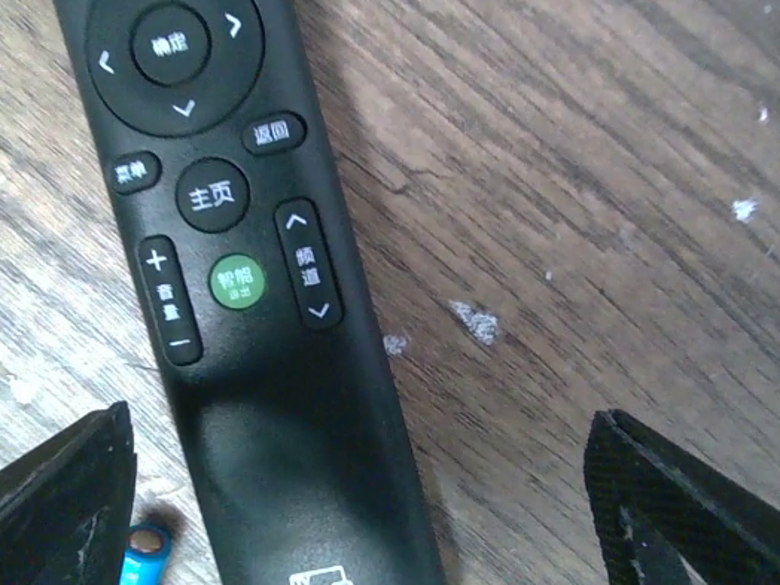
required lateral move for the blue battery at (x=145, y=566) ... Left.
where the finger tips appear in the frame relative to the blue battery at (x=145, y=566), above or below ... Above.
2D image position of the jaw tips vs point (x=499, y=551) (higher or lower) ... Higher.
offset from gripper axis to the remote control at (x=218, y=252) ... Left 2.7 centimetres, then up 2.9 centimetres.
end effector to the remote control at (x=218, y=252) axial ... 1.2 centimetres.
